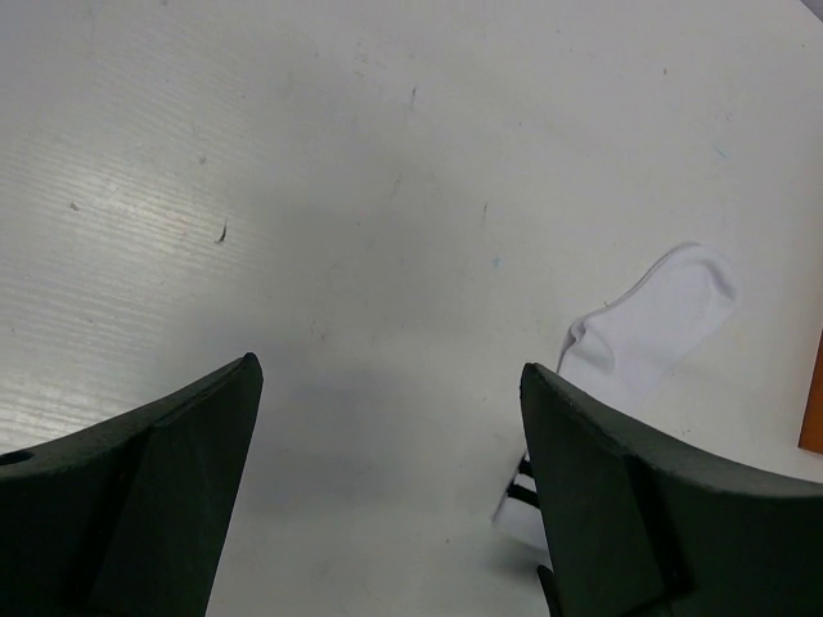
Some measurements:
If someone crossed the white sock near (624,346) over to the gripper's opposite side, would it move right or left as seen by the camera?
a) right
b) left
=> b
Would a small rightward shift of the gripper, as seen by the wrist camera, take it away from or toward the black strip near (516,491)?
a) toward
b) away from
=> a
